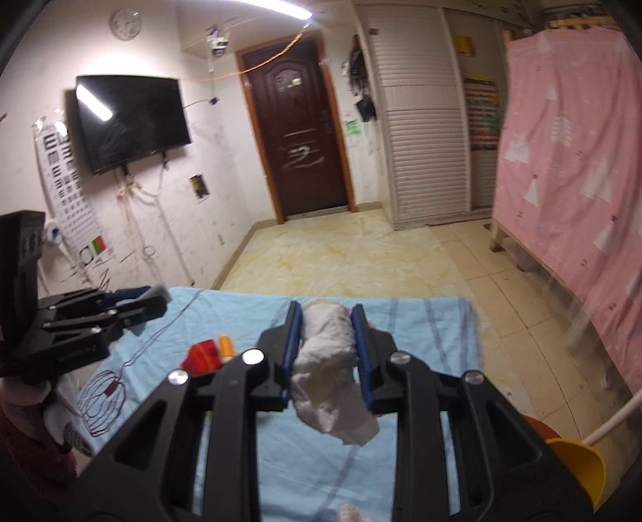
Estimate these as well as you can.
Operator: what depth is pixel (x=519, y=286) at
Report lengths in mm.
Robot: It's about 1184 millimeters away.
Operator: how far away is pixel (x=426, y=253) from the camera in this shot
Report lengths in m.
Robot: The camera is 1.73 meters from pixel (x=426, y=253).
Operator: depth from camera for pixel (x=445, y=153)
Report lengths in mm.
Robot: Around 1757 millimeters.
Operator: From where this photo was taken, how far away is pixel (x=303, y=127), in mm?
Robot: The depth is 2355 millimeters.
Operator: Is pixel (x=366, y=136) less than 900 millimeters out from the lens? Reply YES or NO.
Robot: NO
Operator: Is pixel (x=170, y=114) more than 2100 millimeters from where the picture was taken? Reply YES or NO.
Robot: NO
